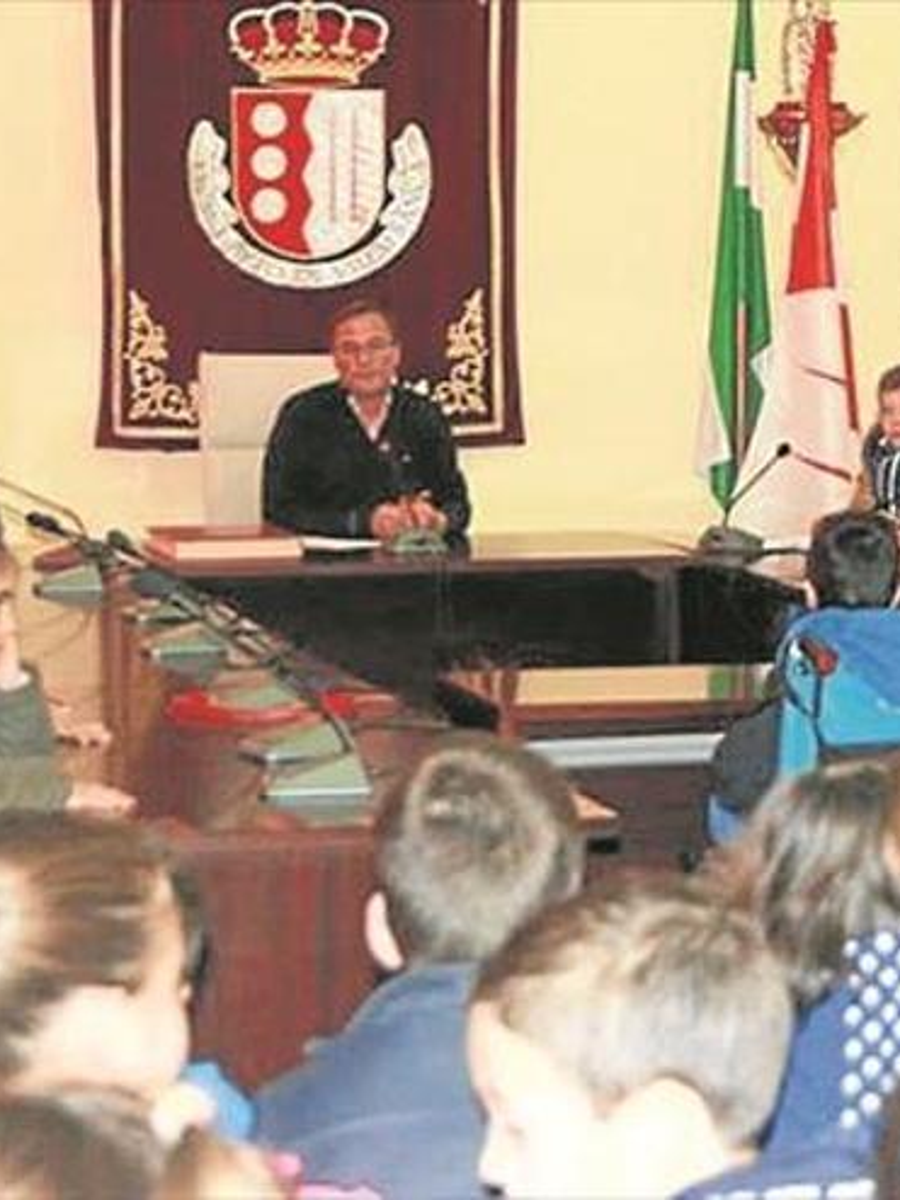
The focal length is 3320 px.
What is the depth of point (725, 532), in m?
8.742
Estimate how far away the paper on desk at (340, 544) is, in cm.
848.4
